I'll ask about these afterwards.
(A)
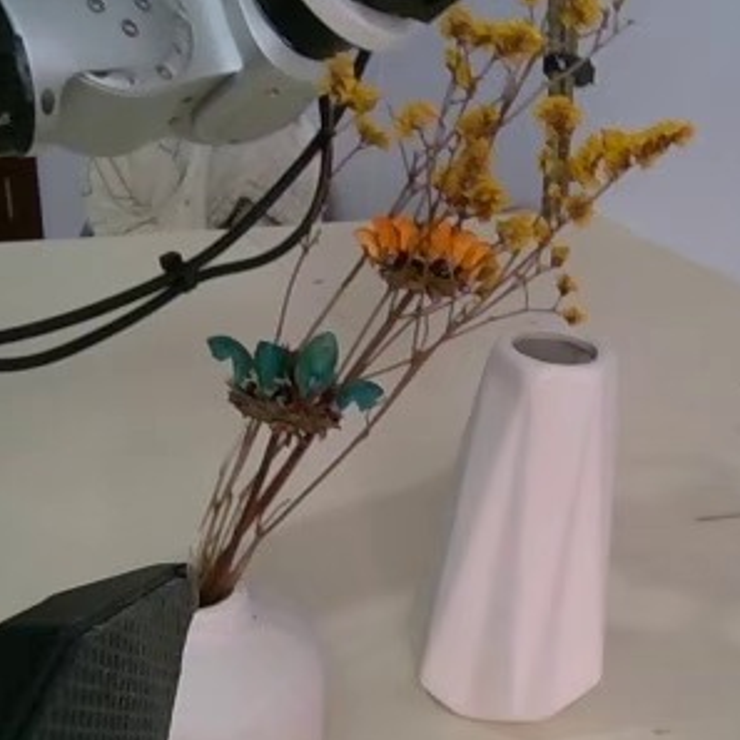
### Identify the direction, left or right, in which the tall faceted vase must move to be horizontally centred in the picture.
left

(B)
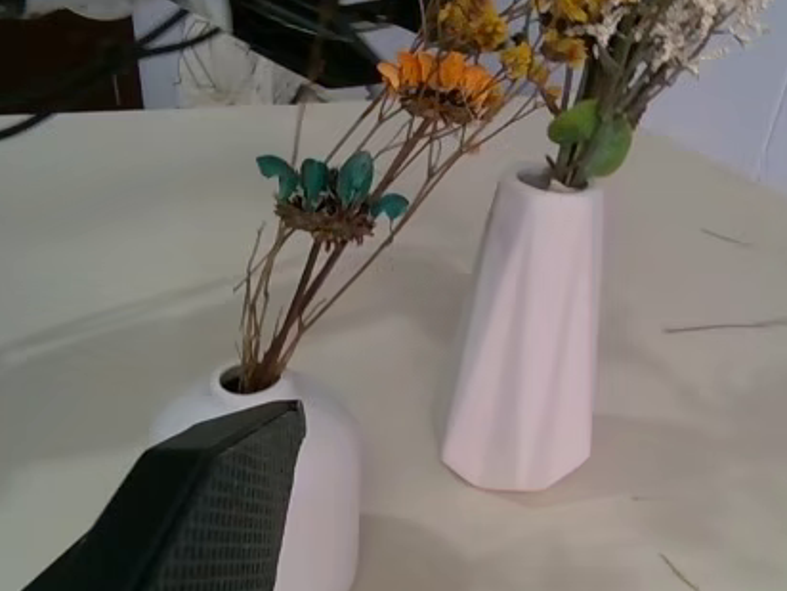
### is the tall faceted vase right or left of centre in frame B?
right

